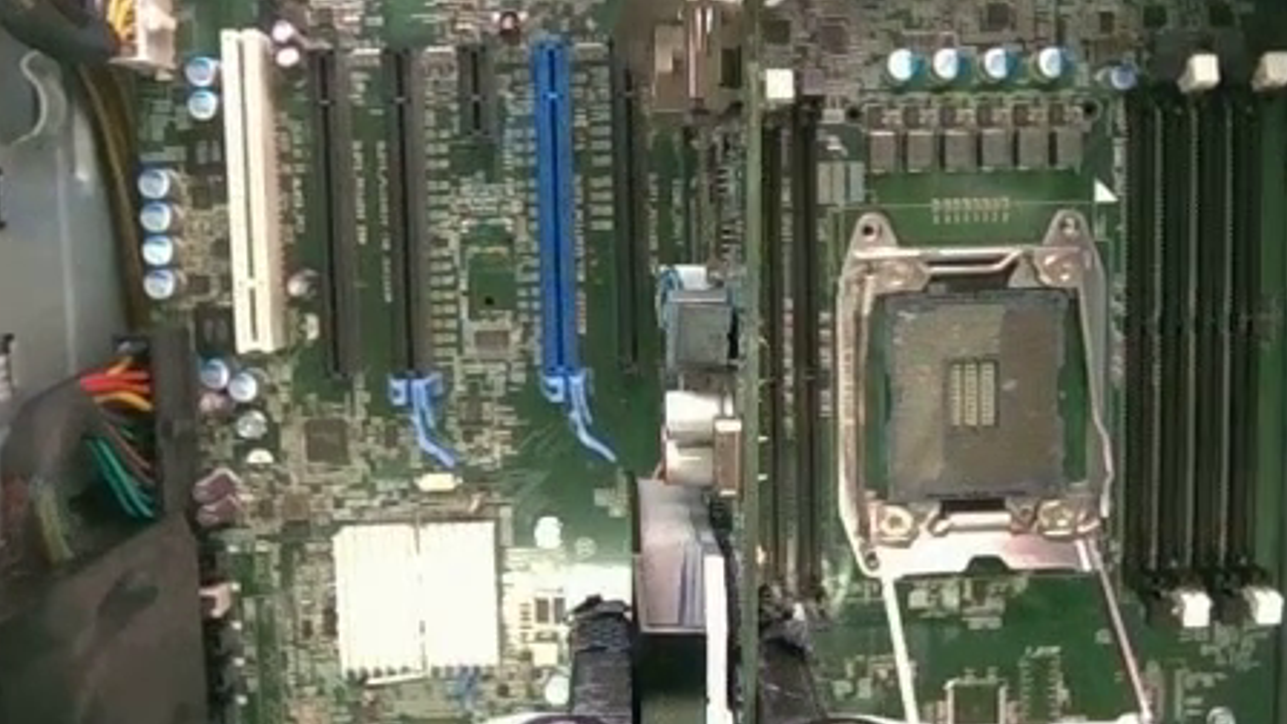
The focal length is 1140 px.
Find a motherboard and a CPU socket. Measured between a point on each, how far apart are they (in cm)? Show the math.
Motherboard: pixel (960, 257), depth ~ 31.5 cm
CPU socket: pixel (972, 366), depth ~ 31.9 cm
Offset across the image ~ 3.1 cm
Depth offset = 31.9 - 31.5 = 0.4 cm
Total distance = sqrt(offset across the image**2 + depth offset**2) = sqrt(3.1**2 + 0.4**2) = 3.1 cm
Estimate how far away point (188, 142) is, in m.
0.311
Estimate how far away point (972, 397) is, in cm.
31.9
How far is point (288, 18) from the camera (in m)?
0.310
